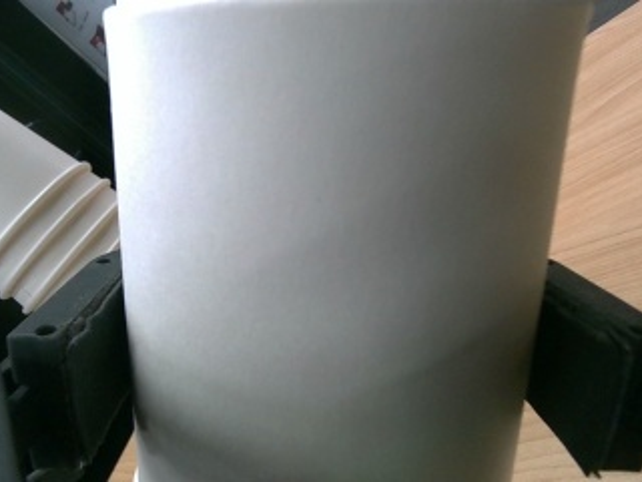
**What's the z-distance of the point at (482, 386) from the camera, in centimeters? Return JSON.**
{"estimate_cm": 6.8}

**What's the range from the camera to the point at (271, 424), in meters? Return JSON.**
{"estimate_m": 0.062}

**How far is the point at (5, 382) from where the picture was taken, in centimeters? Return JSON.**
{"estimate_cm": 6.0}

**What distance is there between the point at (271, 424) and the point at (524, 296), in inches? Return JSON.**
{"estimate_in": 1.6}

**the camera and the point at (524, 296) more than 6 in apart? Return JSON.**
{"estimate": false}

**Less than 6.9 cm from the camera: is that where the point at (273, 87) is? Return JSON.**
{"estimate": true}

